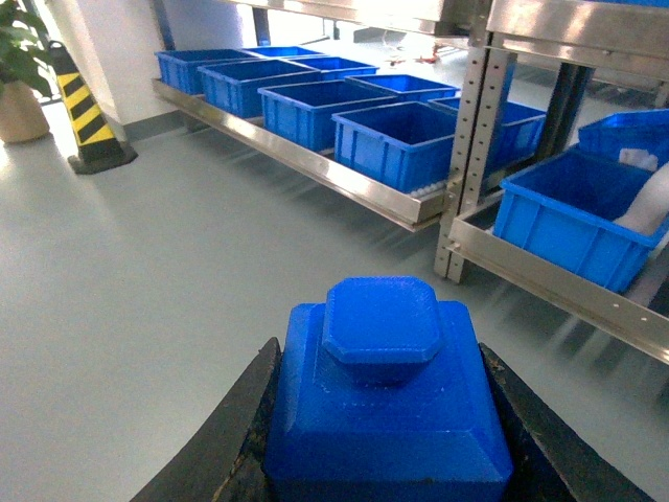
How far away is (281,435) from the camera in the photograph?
7.2cm

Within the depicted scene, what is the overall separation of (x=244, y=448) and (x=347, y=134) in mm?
1452

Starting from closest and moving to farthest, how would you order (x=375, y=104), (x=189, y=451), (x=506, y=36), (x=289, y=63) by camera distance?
(x=189, y=451)
(x=506, y=36)
(x=375, y=104)
(x=289, y=63)

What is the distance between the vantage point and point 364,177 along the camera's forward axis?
141.0 cm

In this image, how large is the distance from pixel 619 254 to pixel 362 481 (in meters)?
1.055

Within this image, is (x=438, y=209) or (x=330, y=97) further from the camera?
(x=330, y=97)

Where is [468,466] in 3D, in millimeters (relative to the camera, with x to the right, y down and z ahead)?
(21, 34, 69)

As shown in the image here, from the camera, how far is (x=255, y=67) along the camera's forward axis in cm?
218.1

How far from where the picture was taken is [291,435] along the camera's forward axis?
2.81 inches

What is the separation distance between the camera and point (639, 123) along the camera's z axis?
1.328 meters

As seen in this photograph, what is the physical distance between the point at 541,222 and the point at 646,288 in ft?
0.945

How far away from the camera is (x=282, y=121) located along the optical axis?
168.3 cm

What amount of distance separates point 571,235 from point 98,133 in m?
2.451

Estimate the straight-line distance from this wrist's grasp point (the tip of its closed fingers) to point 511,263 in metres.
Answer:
1.114

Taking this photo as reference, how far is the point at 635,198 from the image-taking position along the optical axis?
1271mm

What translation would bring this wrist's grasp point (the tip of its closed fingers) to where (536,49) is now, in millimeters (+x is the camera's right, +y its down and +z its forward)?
(396, -468, 777)

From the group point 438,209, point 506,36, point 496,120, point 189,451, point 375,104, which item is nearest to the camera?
point 189,451

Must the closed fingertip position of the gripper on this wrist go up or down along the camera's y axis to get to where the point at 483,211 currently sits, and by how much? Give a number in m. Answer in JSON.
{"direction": "up", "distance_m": 0.173}

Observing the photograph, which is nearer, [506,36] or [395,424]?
[395,424]

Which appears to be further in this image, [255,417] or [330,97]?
[330,97]

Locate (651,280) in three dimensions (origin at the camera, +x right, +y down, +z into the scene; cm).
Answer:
(75.8, 4.8, 102.8)

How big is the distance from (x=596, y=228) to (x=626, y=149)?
583 millimetres

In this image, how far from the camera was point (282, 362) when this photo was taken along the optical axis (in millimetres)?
85

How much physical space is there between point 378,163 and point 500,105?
0.413 m

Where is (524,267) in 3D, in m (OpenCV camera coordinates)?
(0.471, 0.016, 1.098)

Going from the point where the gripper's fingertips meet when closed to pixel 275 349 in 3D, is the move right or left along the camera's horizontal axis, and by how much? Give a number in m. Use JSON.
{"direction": "left", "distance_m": 0.022}

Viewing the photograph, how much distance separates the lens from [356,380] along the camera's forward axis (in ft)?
0.253
